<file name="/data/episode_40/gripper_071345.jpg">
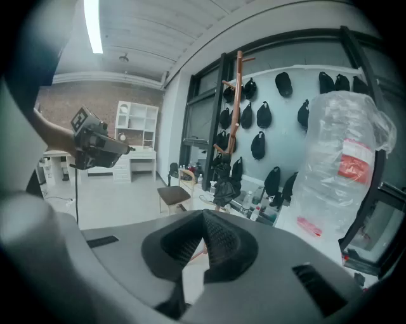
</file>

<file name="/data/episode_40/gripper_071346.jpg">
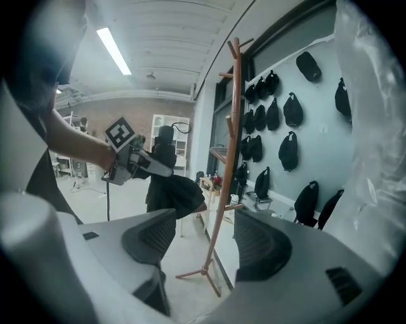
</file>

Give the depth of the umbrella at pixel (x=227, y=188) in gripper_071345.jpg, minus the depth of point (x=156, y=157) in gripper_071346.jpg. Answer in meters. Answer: 0.22 m
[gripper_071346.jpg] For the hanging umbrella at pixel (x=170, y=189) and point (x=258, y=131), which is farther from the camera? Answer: Point (x=258, y=131)
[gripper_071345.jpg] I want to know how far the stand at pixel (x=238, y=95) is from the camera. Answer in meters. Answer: About 0.44 m
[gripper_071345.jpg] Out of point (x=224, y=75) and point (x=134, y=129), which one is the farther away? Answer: Point (x=134, y=129)
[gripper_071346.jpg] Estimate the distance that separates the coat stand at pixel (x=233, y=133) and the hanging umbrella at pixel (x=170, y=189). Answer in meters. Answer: About 0.29 m
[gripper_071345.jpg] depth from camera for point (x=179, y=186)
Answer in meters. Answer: About 1.40 m
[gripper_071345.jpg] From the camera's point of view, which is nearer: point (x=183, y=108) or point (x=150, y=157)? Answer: Point (x=183, y=108)
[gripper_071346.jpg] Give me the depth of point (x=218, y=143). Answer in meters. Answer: About 1.69 m
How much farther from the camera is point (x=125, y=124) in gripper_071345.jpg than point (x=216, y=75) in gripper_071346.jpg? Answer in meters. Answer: 0.32 m
